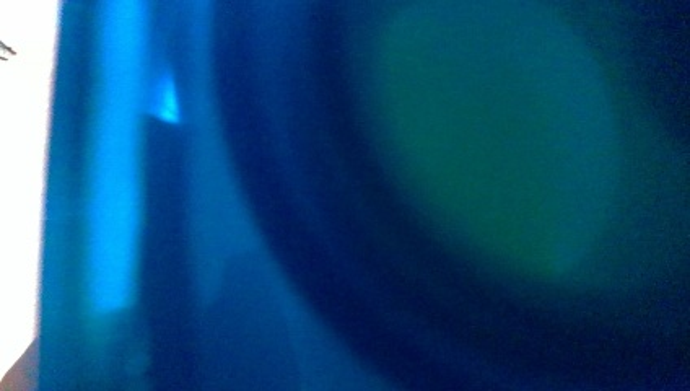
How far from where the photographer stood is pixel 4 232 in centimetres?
24.3

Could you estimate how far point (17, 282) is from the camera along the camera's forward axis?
0.23 meters

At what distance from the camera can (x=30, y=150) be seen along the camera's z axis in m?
0.26

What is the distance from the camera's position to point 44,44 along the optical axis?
285 millimetres

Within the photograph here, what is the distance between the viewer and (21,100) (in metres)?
0.27
